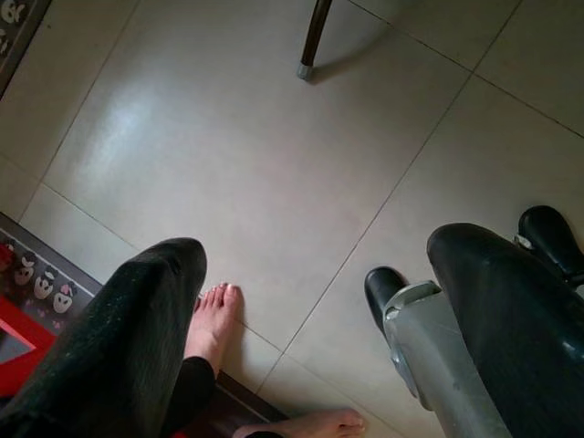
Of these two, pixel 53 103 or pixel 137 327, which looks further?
pixel 53 103

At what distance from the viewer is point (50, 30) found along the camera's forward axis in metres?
0.75

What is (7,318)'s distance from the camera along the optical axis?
61.0 centimetres

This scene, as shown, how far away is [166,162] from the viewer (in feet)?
2.31

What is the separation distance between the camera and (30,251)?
2.439 feet

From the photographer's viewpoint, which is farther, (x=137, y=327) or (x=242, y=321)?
(x=242, y=321)

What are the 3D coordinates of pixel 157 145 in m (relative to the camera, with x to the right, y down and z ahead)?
(-0.263, -0.139, 0.708)

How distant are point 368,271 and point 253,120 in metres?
0.34

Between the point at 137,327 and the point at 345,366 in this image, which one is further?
the point at 345,366

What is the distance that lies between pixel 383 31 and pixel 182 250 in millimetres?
666

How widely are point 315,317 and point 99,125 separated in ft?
1.83

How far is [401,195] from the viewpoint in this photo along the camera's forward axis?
649 mm

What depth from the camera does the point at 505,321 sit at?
69 mm

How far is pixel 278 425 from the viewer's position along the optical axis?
655mm

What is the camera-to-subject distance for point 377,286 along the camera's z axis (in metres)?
0.63

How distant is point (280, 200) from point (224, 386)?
14.66 inches

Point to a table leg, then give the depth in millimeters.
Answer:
(312,38), 596 millimeters

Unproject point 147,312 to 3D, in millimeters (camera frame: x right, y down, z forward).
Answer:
(-25, 16, 63)
